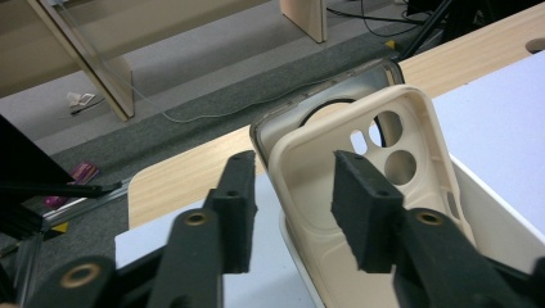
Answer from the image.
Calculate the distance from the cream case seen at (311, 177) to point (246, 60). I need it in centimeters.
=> 172.3 cm
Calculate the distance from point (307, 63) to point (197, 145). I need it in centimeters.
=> 77.9 cm
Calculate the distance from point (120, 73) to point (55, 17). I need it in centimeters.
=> 55.4 cm
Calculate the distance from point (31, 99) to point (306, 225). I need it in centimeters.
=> 259.5 cm
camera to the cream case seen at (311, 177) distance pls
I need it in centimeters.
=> 12.9 cm
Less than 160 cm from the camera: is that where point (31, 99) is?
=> No
